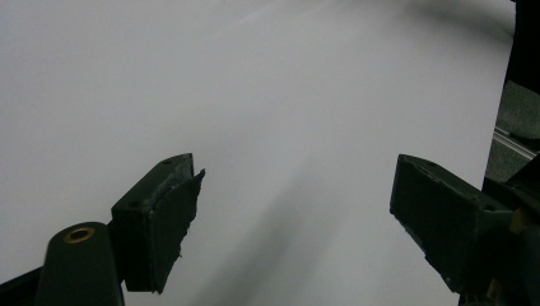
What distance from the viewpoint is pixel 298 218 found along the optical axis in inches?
7.10

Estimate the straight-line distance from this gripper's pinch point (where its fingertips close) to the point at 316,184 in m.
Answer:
0.088

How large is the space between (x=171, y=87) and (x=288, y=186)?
0.124m

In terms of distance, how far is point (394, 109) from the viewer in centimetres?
25.3

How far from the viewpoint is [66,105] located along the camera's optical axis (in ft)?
0.649

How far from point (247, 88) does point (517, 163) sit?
150.4 centimetres

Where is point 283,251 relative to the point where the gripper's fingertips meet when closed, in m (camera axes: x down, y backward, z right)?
(0.052, -0.054, -0.002)

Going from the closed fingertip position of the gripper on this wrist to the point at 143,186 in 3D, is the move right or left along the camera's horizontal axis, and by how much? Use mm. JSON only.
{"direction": "left", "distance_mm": 44}

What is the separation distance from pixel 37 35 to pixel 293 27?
9.14 inches

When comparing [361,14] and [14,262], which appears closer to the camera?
[14,262]

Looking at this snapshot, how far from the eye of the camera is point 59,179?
0.552ft

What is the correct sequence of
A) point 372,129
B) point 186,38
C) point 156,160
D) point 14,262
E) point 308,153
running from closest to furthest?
1. point 14,262
2. point 156,160
3. point 308,153
4. point 372,129
5. point 186,38

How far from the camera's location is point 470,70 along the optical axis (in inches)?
12.14

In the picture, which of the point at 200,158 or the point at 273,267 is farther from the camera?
the point at 200,158

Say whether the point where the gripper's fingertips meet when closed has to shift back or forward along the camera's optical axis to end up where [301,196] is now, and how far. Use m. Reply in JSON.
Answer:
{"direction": "forward", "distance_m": 0.076}

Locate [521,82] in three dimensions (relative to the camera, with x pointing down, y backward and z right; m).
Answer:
(-0.324, -1.254, 1.148)

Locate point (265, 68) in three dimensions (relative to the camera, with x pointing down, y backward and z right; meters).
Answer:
(-0.078, -0.253, -0.004)

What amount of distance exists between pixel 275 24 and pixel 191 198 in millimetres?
253

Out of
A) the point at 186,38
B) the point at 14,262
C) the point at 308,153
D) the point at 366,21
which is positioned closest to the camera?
the point at 14,262

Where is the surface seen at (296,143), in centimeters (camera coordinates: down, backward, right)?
(-0.8, -21.3, 2.0)

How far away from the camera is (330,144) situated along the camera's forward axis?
0.715ft

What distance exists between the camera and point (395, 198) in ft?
0.317

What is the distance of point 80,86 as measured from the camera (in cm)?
20.8

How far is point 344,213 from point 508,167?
142.5 cm

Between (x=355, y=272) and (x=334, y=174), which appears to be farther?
(x=334, y=174)

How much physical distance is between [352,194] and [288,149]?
5.6 centimetres

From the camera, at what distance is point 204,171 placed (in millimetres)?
178
